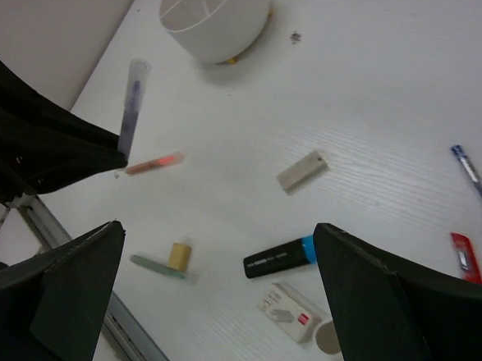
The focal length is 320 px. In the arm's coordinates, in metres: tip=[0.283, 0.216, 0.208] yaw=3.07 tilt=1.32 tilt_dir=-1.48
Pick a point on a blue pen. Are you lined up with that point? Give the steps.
Blue pen: pixel (457, 148)
Spot straight below the gripper: (336, 279)
Offset right in the picture ≈ 0.123 m
Offset up in the picture ≈ 0.102 m
Picture right, in the arm's axes = (cos(yaw), sin(yaw)) = (cos(3.07), sin(3.07)) = (-0.997, 0.072)
Picture up, in the arm's axes = (-sin(yaw), cos(yaw)) = (-0.072, -0.997)
Move = offset right × picture right + offset up × picture up = 0.123 × (-0.997, 0.072) + 0.102 × (-0.072, -0.997) = (-0.130, -0.093) m
New position = tip + move = (0.283, 0.216) + (-0.130, -0.093) = (0.153, 0.123) m
Length of the move = √((-0.130)² + (-0.093)²) = 0.160 m
Lined up (within 0.02 m)? 0.160 ≥ 0.02, so no
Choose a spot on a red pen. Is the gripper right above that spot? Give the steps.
Red pen: pixel (462, 246)
Spot straight below the gripper: (336, 279)
Offset right in the picture ≈ 0.104 m
Offset up in the picture ≈ 0.017 m
Picture right, in the arm's axes = (cos(yaw), sin(yaw)) = (cos(3.07), sin(3.07)) = (-0.997, 0.072)
Picture up, in the arm's axes = (-sin(yaw), cos(yaw)) = (-0.072, -0.997)
Move = offset right × picture right + offset up × picture up = 0.104 × (-0.997, 0.072) + 0.017 × (-0.072, -0.997) = (-0.105, -0.009) m
New position = tip + move = (0.283, 0.216) + (-0.105, -0.009) = (0.178, 0.207) m
Length of the move = √((-0.105)² + (-0.009)²) = 0.105 m
Lined up (within 0.02 m)? 0.105 ≥ 0.02, so no
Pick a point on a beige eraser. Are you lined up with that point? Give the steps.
Beige eraser: pixel (180, 255)
Spot straight below the gripper: (336, 279)
Offset right in the picture ≈ -0.185 m
Offset up in the picture ≈ 0.043 m
Picture right, in the arm's axes = (cos(yaw), sin(yaw)) = (cos(3.07), sin(3.07)) = (-0.997, 0.072)
Picture up, in the arm's axes = (-sin(yaw), cos(yaw)) = (-0.072, -0.997)
Move = offset right × picture right + offset up × picture up = -0.185 × (-0.997, 0.072) + 0.043 × (-0.072, -0.997) = (0.181, -0.056) m
New position = tip + move = (0.283, 0.216) + (0.181, -0.056) = (0.464, 0.160) m
Length of the move = √(0.181² + (-0.056)²) = 0.189 m
Lined up (within 0.02 m)? 0.189 ≥ 0.02, so no
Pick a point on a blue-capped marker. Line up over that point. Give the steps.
Blue-capped marker: pixel (296, 253)
Spot straight below the gripper: (336, 279)
Offset right in the picture ≈ -0.031 m
Offset up in the picture ≈ 0.027 m
Picture right, in the arm's axes = (cos(yaw), sin(yaw)) = (cos(3.07), sin(3.07)) = (-0.997, 0.072)
Picture up, in the arm's axes = (-sin(yaw), cos(yaw)) = (-0.072, -0.997)
Move = offset right × picture right + offset up × picture up = -0.031 × (-0.997, 0.072) + 0.027 × (-0.072, -0.997) = (0.029, -0.029) m
New position = tip + move = (0.283, 0.216) + (0.029, -0.029) = (0.312, 0.187) m
Length of the move = √(0.029² + (-0.029)²) = 0.041 m
Lined up to begin with (within 0.02 m)? 0.041 ≥ 0.02, so no
